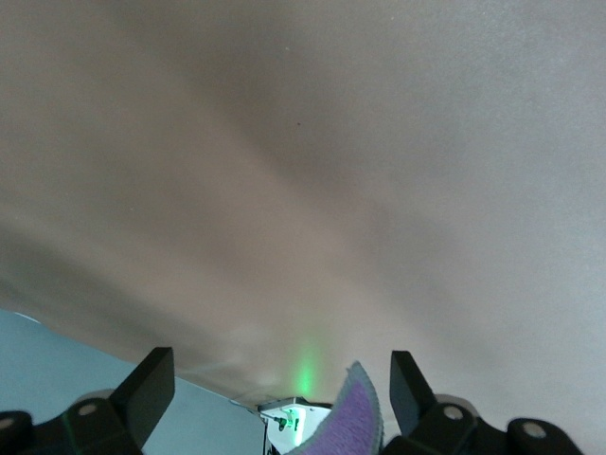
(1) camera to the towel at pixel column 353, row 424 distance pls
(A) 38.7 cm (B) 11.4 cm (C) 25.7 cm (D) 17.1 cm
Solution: D
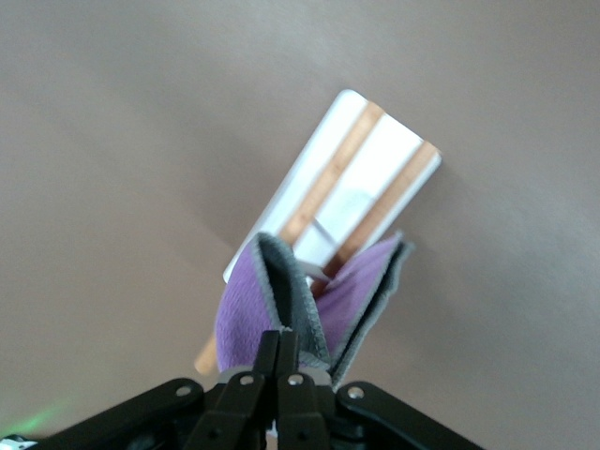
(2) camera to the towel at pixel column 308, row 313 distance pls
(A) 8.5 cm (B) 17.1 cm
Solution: B
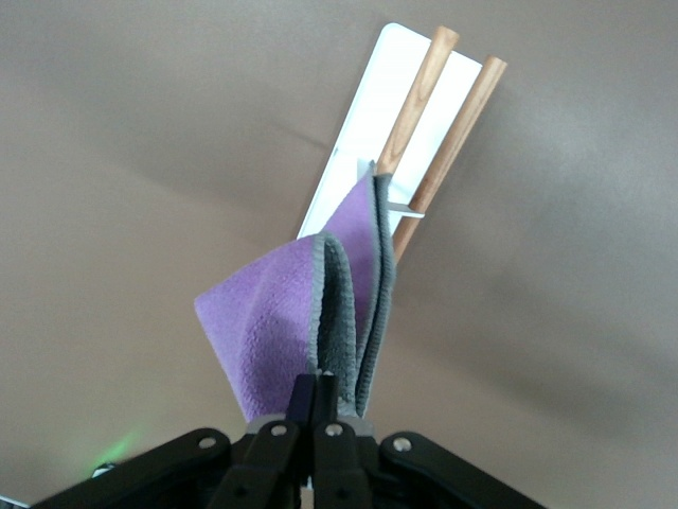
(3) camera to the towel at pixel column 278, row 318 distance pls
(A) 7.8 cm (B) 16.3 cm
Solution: B
